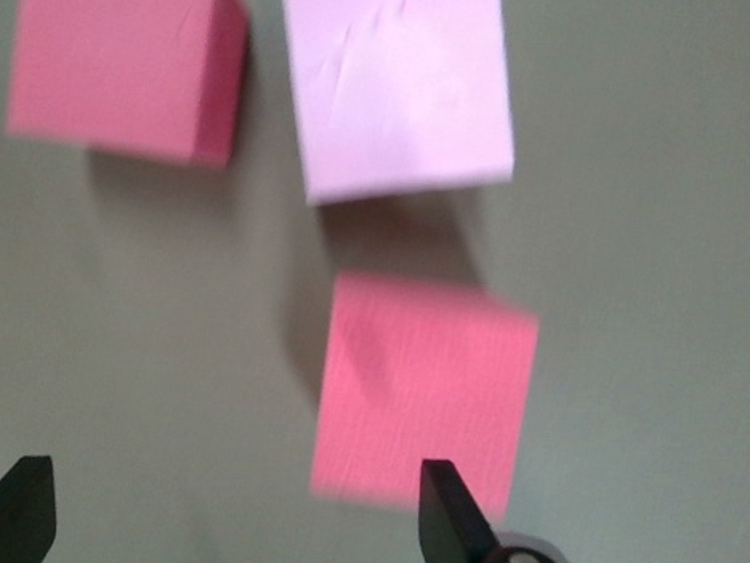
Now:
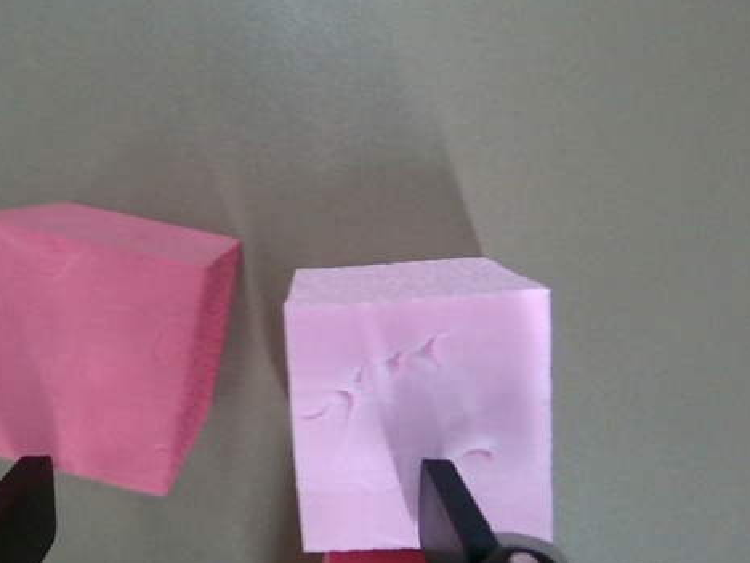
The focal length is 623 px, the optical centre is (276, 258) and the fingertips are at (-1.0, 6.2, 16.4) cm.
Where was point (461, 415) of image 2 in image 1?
[430, 67]
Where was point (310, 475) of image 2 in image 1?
[311, 129]
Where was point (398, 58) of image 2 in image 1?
out of view
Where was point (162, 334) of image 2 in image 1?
[184, 19]
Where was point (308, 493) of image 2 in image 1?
[311, 145]
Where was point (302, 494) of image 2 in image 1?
[306, 147]
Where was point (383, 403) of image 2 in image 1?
[367, 59]
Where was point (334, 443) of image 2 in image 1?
[329, 99]
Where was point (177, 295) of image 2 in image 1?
out of view
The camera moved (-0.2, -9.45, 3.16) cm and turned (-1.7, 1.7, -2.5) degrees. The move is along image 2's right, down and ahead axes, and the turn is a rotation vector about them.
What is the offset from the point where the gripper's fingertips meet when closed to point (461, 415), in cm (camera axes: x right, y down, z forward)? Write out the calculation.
Same point in image 1: (430, 67)
Lens distortion: small
Without the rotation = (430, 67) rotated by (1.7, -1.7, 2.5) degrees = (420, 55)
Disparity in y = 55 - 415 = -360 px
Pixels from centre = 55 - 258 = -203 px
Depth = (focal length * move down - pixels from centre * move ahead) / disparity = (623 * (-9.45) - (-203) * 3.16) / (-360) = (-5887.35 - (-641.48)) / (-360) = -5245.87 / (-360) = 14.6 cm
Right of the camera = (x - centre x) * depth / focal length = (461 - 276) * 14.6 / 623 = 4.3 cm
Down from the camera = (y - centre y) * depth / focal length = (415 - 258) * 14.6 / 623 = 3.7 cm
From the fingertips = (right, down, depth) - fingertips = (4.3, 3.7, 14.6) - (-1.0, 6.2, 16.4) = (5.3, -2.5, -1.8) cm
Is that point where the fingertips would close? no
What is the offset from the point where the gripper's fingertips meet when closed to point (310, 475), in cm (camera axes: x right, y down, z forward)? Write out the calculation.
Same point in image 1: (311, 129)
Lens distortion: small
Without the rotation = (311, 129) rotated by (1.7, -1.7, 2.5) degrees = (299, 111)
Disparity in y = 111 - 475 = -364 px
Pixels from centre = 111 - 258 = -147 px
Depth = (focal length * move down - pixels from centre * move ahead) / disparity = (623 * (-9.45) - (-147) * 3.16) / (-364) = (-5887.35 - (-464.52)) / (-364) = -5422.83 / (-364) = 14.9 cm
Right of the camera = (x - centre x) * depth / focal length = (310 - 276) * 14.9 / 623 = 0.8 cm
Down from the camera = (y - centre y) * depth / focal length = (475 - 258) * 14.9 / 623 = 5.2 cm
From the fingertips = (right, down, depth) - fingertips = (0.8, 5.2, 14.9) - (-1.0, 6.2, 16.4) = (1.8, -1.0, -1.5) cm
Is that point where the fingertips would close? maybe
